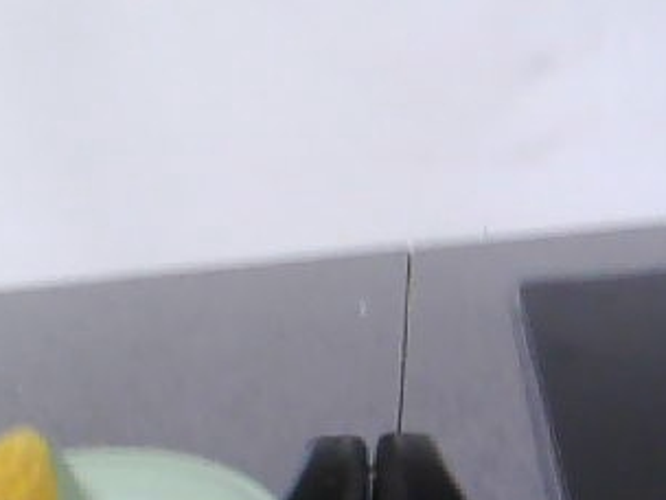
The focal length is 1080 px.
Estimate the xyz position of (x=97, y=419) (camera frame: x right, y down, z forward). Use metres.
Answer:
(-0.104, 0.076, 0.489)

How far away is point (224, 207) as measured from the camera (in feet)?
2.21

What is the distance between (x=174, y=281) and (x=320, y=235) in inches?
3.69

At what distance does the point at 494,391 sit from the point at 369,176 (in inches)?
9.11

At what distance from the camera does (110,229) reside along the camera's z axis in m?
0.69

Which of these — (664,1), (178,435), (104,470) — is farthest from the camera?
(664,1)

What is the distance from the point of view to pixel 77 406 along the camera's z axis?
50.8cm

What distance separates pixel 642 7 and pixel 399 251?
0.661 feet

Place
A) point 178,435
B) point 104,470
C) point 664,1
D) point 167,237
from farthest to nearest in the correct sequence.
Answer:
point 167,237
point 664,1
point 178,435
point 104,470

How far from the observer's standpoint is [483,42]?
0.64m

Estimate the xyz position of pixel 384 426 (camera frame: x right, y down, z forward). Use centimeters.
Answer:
(2.2, 7.3, 44.7)

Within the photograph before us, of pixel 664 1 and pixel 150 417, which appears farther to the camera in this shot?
pixel 664 1

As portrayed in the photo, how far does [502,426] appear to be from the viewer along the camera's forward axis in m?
0.43

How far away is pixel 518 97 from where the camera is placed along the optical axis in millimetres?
640

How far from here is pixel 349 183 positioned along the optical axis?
66.3 cm

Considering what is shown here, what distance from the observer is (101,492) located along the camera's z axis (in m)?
0.37

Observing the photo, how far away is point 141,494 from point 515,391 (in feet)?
0.55

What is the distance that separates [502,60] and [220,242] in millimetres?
204

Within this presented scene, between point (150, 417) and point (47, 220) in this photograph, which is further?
point (47, 220)

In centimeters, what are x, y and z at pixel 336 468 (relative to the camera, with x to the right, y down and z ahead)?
(0.0, 2.1, 10.7)

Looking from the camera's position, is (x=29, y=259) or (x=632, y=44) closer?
(x=632, y=44)

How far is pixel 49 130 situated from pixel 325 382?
28.3 cm

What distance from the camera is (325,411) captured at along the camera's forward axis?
46.7 cm
